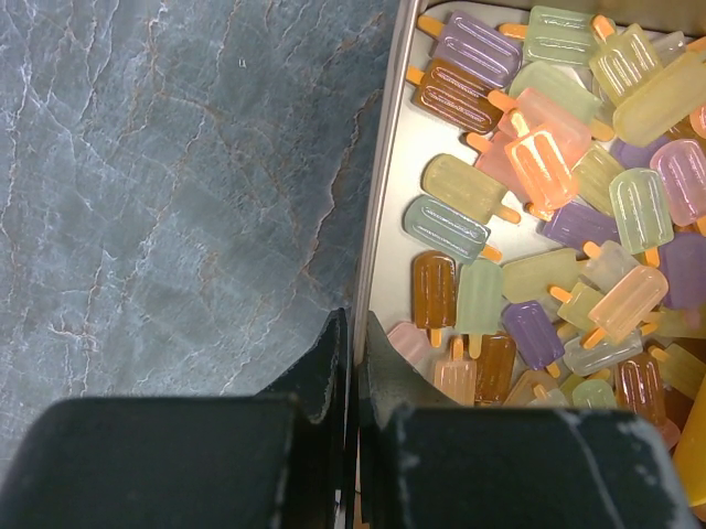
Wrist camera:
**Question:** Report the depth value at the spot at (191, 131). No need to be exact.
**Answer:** 6 inches.

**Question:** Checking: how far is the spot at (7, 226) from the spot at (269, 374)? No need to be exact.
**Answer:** I get 5 inches.

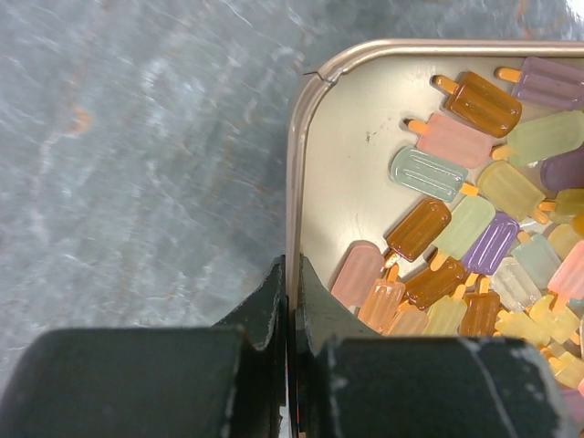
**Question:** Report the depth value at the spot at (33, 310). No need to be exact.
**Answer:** 10 inches.

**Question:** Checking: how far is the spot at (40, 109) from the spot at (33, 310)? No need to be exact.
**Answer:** I get 5 inches.

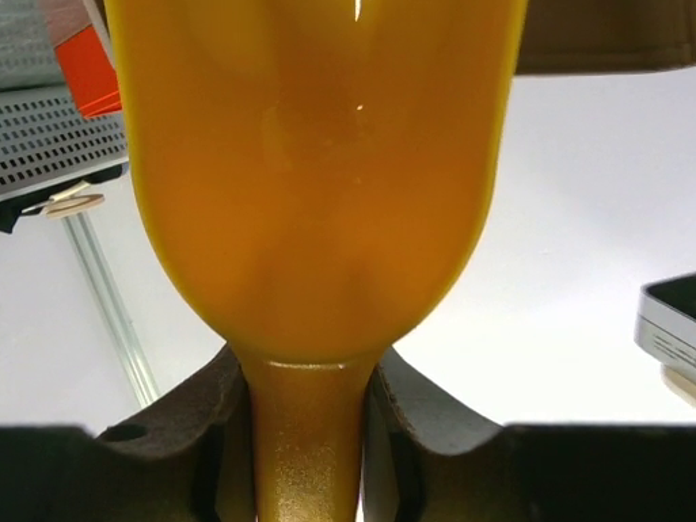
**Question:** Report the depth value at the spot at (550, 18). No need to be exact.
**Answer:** 6 inches.

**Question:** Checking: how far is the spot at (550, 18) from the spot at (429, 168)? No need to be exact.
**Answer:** I get 5 inches.

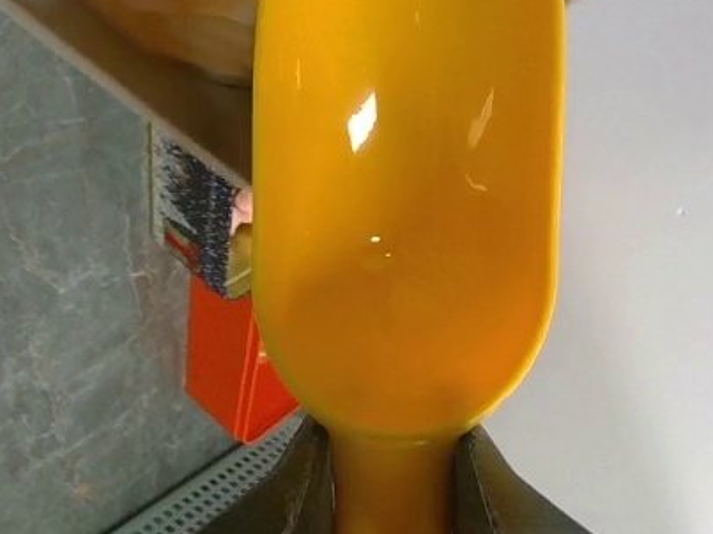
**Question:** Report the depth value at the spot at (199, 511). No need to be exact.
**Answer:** 23 inches.

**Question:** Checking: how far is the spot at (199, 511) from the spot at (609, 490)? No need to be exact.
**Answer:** I get 15 inches.

